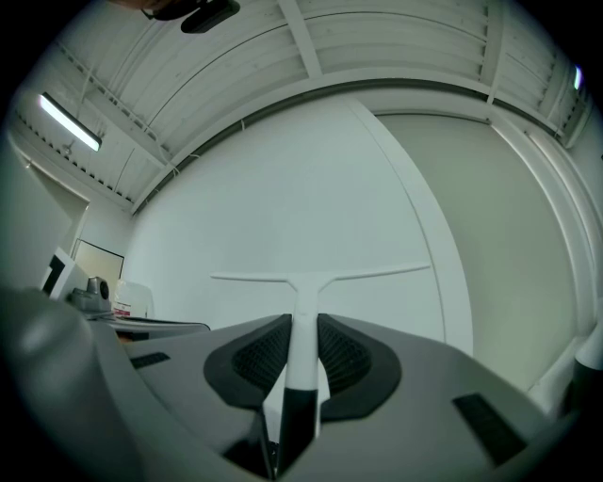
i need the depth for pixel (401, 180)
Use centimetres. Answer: 40.2 centimetres
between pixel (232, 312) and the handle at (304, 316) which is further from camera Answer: pixel (232, 312)
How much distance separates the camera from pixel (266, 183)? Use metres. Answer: 0.603 metres
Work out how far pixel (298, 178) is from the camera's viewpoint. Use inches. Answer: 21.6 inches
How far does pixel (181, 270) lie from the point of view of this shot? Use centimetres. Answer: 59.9 centimetres
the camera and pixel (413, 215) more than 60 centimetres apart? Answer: no
